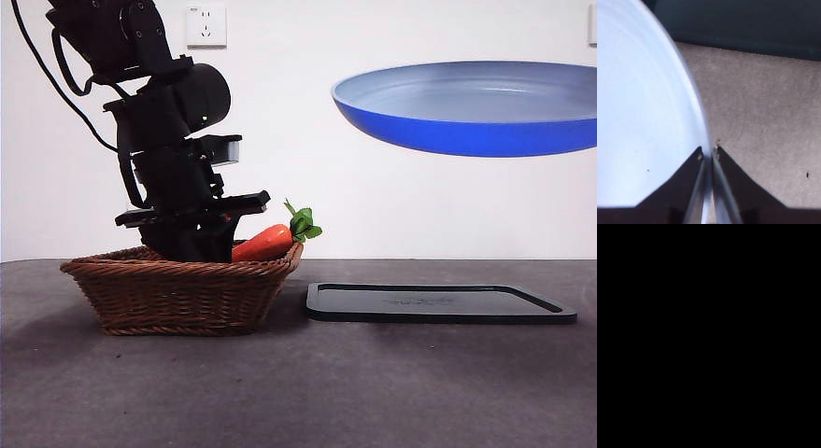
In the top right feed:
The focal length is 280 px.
Tell me if the spot at pixel (679, 52) is nearer to the camera than 10 in.
yes

Camera distance of the spot at pixel (622, 3) in inches?
Approximately 5.4 in.

Is the spot at pixel (646, 31) nearer to the point the photo was taken from than the spot at pixel (639, 217)?
no

